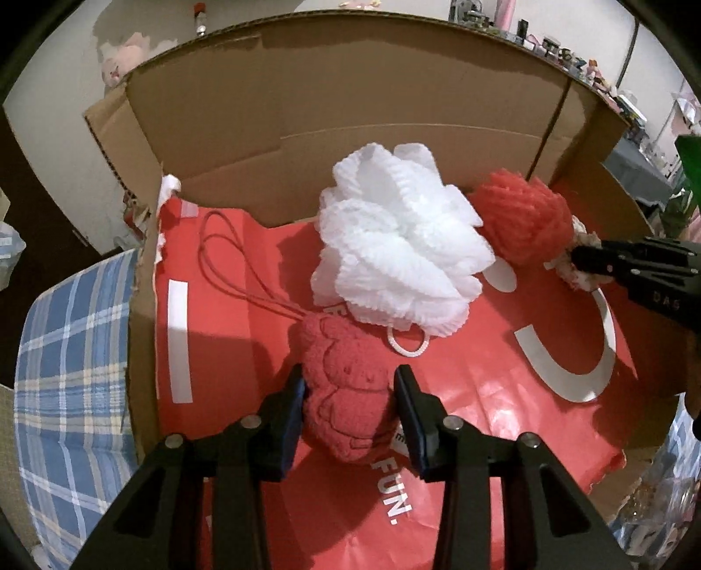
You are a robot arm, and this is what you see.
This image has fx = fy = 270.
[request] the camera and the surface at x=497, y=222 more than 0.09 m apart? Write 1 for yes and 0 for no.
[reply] 1
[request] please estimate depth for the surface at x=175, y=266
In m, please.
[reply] 0.113 m
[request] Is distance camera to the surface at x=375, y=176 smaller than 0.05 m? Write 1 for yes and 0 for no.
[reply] 0
